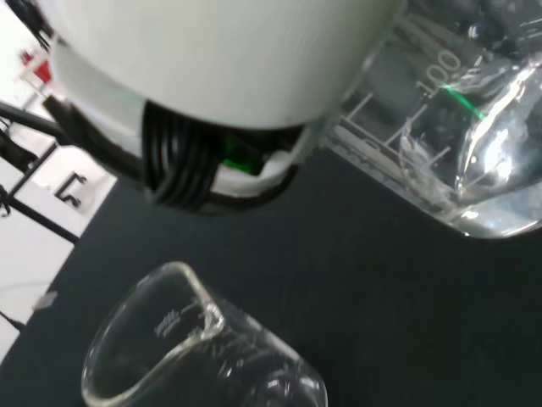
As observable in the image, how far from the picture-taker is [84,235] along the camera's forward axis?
2.162 ft

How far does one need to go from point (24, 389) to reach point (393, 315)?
385mm

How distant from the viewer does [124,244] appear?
1.822ft

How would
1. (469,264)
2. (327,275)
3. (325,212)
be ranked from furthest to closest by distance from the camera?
(325,212)
(327,275)
(469,264)

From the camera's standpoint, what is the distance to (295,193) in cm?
39.8

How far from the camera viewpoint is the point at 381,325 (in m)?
0.266

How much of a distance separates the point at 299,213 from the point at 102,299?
236 mm

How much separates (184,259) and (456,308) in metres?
0.260

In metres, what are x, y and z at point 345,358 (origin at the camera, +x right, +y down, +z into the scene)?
(0.037, 0.079, 0.268)

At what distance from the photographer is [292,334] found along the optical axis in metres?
0.303

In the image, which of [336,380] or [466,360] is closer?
[466,360]

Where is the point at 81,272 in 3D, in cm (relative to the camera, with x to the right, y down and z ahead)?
(-21.5, 7.7, 58.3)

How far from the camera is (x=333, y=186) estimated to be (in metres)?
0.372

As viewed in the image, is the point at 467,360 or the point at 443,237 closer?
the point at 467,360

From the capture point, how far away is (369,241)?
31.1 cm

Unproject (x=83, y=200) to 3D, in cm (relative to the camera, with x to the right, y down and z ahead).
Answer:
(-87.9, -1.7, 240.9)

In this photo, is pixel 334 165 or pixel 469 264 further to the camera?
pixel 334 165

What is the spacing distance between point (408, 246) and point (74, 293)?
40.0 cm

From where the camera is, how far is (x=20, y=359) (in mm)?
538

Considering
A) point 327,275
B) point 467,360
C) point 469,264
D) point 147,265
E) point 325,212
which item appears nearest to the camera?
point 467,360

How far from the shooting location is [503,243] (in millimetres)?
250

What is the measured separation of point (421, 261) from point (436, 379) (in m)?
0.066

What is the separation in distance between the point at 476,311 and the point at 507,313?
0.014 meters
